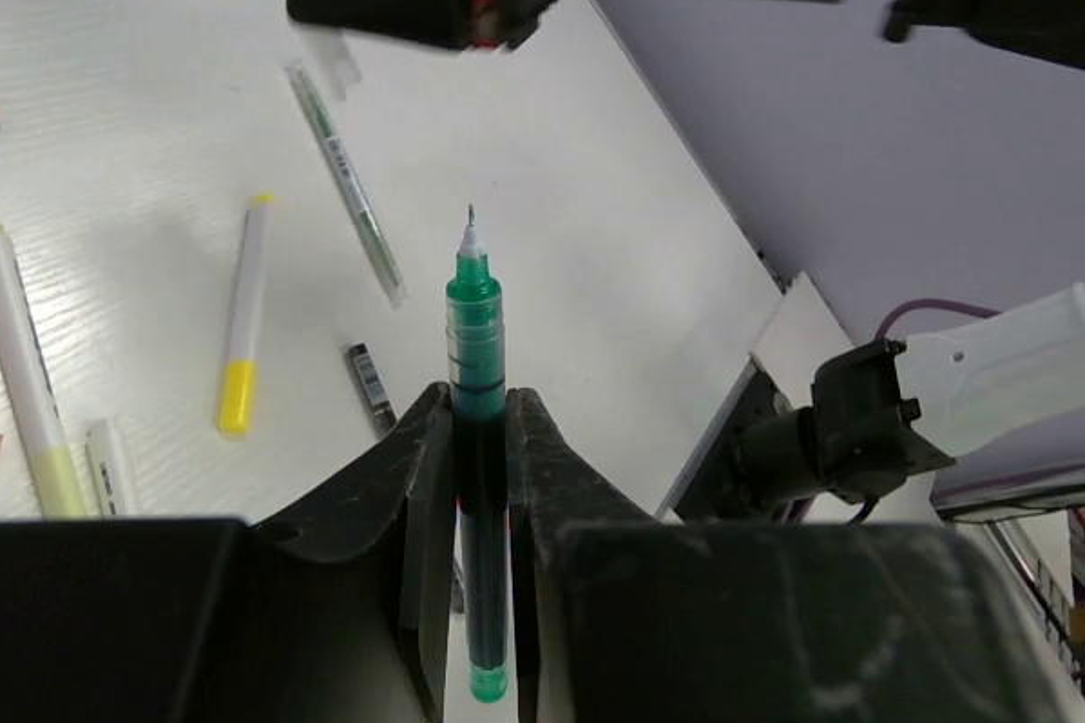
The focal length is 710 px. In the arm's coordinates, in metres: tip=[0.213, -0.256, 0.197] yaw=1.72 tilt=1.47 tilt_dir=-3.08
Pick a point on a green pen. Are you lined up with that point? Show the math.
Green pen: at (477, 321)
Spot straight below the gripper: (198, 562)
Gap right in the image ≈ -0.022 m, after correcting for the viewing angle (in raw pixels, the point is right of the landing spot)
Gap up in the image ≈ -0.002 m
Image right, in the arm's axes = (cos(yaw), sin(yaw)) = (cos(1.72), sin(1.72)) = (-0.149, 0.989)
Image up, in the arm's axes = (-sin(yaw), cos(yaw)) = (-0.989, -0.149)
Move = gap right × image right + gap up × image up = -0.022 × (-0.149, 0.989) + (-0.002) × (-0.989, -0.149) = (0.005, -0.021) m
New position = tip + move = (0.213, -0.256) + (0.005, -0.021) = (0.218, -0.277) m
Length of the move = √(0.005² + (-0.021)²) = 0.022 m
Lined up (within 0.02 m)? 0.022 ≥ 0.02, so no
